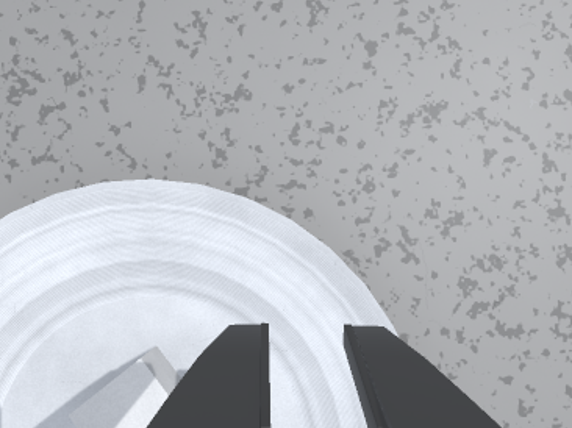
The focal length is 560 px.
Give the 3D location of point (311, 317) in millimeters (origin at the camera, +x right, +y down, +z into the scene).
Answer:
(10, 41, 223)

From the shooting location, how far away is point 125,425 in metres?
0.199

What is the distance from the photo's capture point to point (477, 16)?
24.8cm

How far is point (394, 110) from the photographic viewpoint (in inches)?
9.58

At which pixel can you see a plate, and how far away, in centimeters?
(66, 327), 22.8 centimeters

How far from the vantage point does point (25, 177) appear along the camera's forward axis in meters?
0.236

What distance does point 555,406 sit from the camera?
0.236m

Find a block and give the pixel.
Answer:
(125, 408)

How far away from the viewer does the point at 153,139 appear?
0.239 m

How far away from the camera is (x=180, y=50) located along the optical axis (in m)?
0.242

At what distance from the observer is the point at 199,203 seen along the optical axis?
0.219 meters
